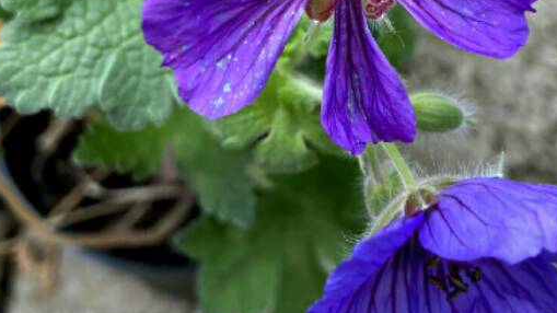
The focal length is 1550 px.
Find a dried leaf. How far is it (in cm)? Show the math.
Pixel: (38, 262)
Endpoints: (24, 234), (55, 290)
Size in pixels = √((55 − 24)² + (290 − 234)²) = 64 px
True size ≈ 1.3 cm
Distance = focal length × true size / size in pixels = 1550 × 1.3 / 64 = 31.5 cm
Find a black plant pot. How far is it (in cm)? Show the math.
Pixel: (60, 180)
Endpoints: (1, 123), (192, 300)
Size in pixels = √((192 − 1)² + (300 − 123)²) = 260 px
True size ≈ 4.8 cm
Distance = focal length × true size / size in pixels = 1550 × 4.8 / 260 = 28.6 cm
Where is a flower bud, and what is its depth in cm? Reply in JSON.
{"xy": [438, 112], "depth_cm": 19.5}
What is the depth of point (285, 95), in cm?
21.0
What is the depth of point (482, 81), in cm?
33.5
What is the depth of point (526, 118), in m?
0.33
